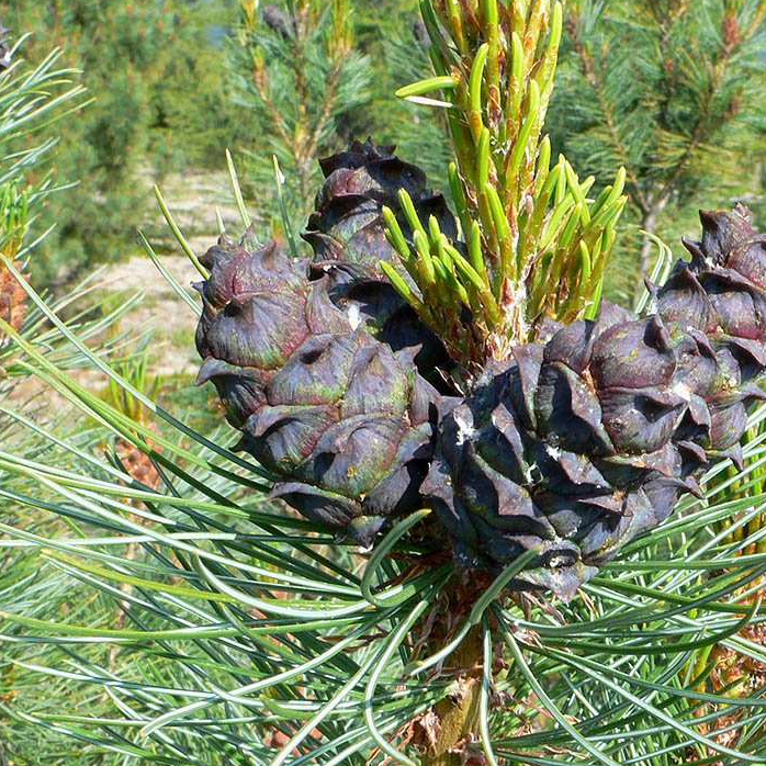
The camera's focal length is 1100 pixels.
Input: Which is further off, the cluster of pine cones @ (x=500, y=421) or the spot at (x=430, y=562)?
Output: the spot at (x=430, y=562)
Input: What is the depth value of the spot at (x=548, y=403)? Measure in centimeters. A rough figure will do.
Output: about 14 cm
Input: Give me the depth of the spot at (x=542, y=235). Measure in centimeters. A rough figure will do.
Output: about 16 cm
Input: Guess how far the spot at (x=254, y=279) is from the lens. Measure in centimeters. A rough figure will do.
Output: about 15 cm
